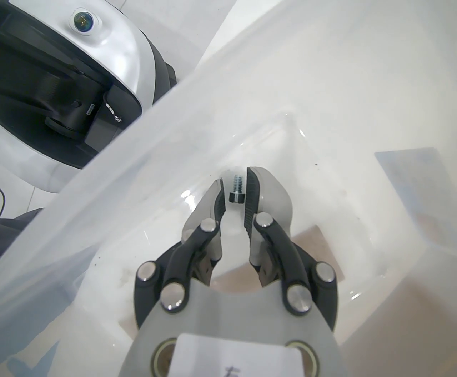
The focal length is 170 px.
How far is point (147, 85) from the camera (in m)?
0.489
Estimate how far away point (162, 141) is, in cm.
13.0
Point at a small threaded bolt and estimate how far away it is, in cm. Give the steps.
Pixel: (237, 196)
Endpoints: (237, 175), (237, 203)
Size in the image = 203 − 175 = 28 px
Actual size ≈ 2.0 cm
Depth = focal length × actual size ÷ size in the image = 170 × 2.0 ÷ 28 = 12.1 cm
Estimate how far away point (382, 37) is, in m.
0.115
